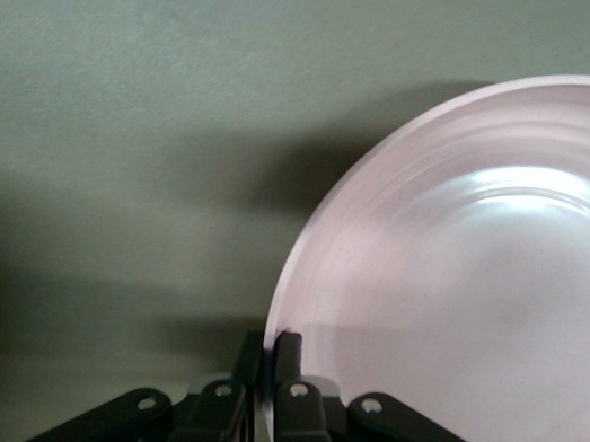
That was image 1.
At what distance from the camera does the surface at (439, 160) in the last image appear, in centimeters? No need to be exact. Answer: 16 cm
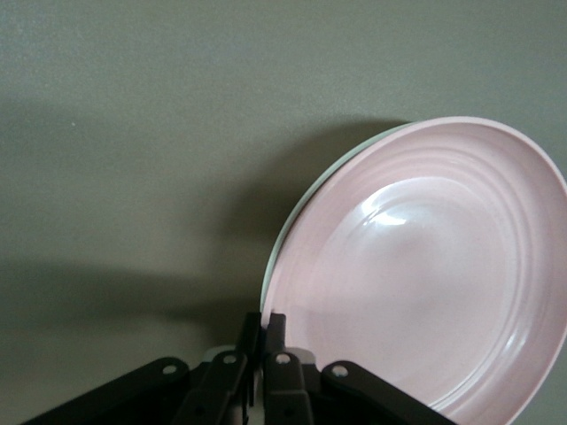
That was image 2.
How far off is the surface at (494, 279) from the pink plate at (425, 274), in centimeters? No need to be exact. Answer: 5 cm
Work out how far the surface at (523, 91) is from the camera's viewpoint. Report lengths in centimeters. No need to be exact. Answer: 21 cm
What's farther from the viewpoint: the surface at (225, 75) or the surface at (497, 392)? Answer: the surface at (497, 392)
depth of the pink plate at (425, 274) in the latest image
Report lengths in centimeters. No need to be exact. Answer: 19 cm
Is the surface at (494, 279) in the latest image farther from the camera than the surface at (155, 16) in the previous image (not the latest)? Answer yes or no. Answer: yes
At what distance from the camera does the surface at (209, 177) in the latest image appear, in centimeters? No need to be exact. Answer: 18 cm
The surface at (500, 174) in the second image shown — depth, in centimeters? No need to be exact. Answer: 18 cm
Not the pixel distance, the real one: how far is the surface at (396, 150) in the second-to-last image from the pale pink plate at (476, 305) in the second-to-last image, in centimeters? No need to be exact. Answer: 7 cm
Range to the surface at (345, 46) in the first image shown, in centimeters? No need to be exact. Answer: 16 cm
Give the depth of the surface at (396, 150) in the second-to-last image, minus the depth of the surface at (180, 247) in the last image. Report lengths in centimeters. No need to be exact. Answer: -3 cm
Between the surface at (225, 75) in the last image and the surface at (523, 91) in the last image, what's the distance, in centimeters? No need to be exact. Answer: 18 cm
